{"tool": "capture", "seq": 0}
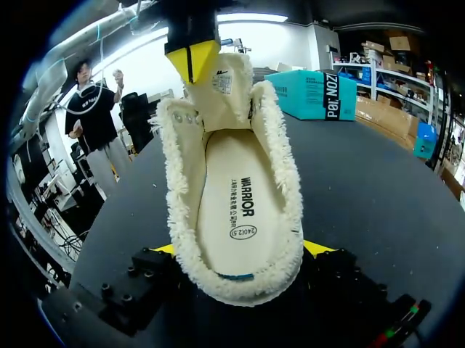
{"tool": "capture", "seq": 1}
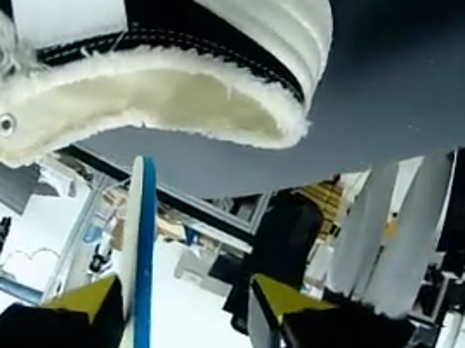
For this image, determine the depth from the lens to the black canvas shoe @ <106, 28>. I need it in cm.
approx. 9.5 centimetres
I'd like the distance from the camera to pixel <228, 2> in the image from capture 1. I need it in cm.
approx. 10.3 centimetres
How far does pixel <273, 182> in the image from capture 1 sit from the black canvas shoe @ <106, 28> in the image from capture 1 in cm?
approx. 31.5 centimetres
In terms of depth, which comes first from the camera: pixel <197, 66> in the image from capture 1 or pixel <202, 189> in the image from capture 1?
pixel <197, 66> in the image from capture 1
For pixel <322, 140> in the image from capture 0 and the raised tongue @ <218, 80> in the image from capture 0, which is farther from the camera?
pixel <322, 140> in the image from capture 0
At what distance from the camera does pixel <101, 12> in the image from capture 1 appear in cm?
approx. 9.3 centimetres
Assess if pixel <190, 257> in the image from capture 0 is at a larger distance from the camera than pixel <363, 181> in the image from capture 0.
no
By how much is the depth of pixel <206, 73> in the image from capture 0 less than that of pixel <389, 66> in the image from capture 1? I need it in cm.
5.0 centimetres
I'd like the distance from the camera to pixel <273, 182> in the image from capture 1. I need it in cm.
approx. 39.5 centimetres
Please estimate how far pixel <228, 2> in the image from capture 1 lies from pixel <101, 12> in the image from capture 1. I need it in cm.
approx. 3.8 centimetres
